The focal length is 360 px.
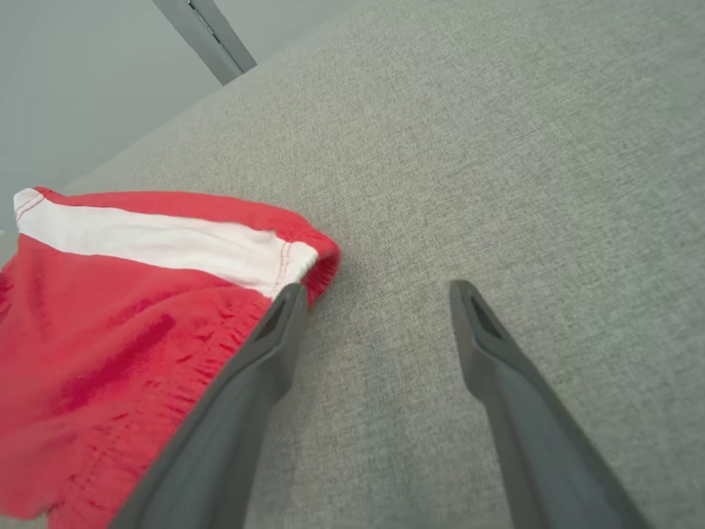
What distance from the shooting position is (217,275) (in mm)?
160

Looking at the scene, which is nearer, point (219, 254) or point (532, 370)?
point (532, 370)

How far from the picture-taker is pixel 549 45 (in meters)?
0.160

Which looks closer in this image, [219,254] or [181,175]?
[219,254]

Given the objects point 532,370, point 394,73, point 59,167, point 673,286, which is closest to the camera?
point 532,370

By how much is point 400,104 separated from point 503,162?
69 millimetres

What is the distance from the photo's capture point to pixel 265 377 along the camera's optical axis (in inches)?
3.12

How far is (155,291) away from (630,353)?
18.2 centimetres

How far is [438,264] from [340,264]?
4.0 cm

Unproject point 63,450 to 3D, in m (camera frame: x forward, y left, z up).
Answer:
(0.142, 0.114, -0.073)

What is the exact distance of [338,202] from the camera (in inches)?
6.48

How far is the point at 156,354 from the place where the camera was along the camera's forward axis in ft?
0.509

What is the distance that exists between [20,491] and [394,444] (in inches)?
5.90

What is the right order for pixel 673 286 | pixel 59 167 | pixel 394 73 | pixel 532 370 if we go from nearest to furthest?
pixel 532 370 → pixel 673 286 → pixel 394 73 → pixel 59 167

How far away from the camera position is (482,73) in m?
0.168

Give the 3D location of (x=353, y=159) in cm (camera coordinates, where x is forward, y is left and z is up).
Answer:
(17.5, -0.1, 5.1)

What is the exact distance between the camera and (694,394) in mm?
84

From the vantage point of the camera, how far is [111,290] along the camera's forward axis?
7.47 inches

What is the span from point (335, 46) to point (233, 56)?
0.409 meters

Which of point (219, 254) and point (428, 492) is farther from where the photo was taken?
point (219, 254)

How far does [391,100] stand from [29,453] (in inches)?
8.81

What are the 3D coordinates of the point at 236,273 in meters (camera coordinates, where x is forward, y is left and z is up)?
(0.154, 0.048, -0.004)

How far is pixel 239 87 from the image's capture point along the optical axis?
297mm
